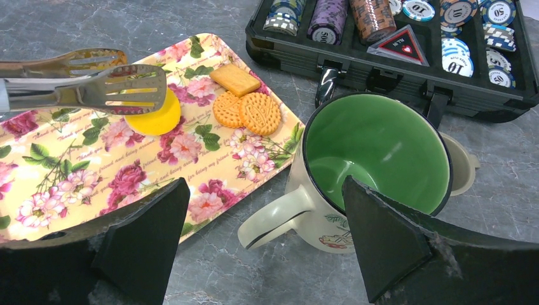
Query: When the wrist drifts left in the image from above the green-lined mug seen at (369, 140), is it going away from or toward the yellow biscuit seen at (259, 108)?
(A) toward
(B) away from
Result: (A) toward
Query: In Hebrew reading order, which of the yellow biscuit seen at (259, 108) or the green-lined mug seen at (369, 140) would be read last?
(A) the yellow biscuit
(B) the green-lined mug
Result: (A) the yellow biscuit
